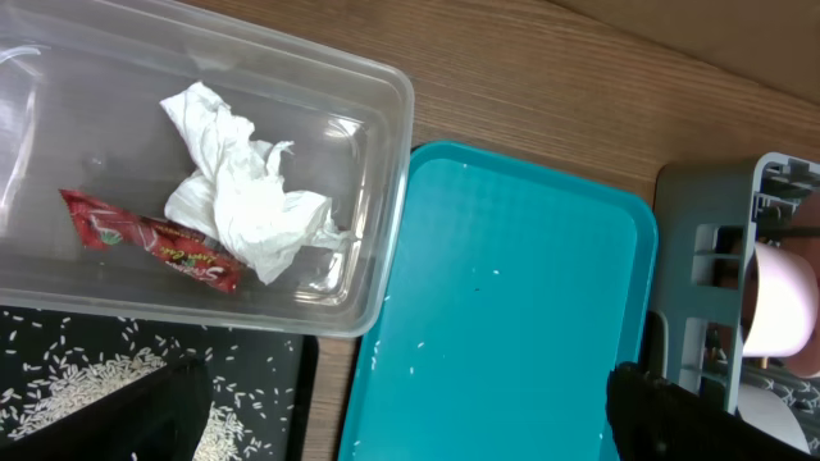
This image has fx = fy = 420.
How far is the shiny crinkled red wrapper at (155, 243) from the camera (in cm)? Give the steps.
Real span ≈ 13.0 cm
Edges: (70, 214), (240, 272)
Apparent span = √((240 - 70)² + (272 - 214)²) = 180 px
Depth = focal length · real span / apparent span = 420 · 13.0 / 180 = 30.3 cm
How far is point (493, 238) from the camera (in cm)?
41.4
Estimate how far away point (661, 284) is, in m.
0.454
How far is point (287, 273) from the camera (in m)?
0.356
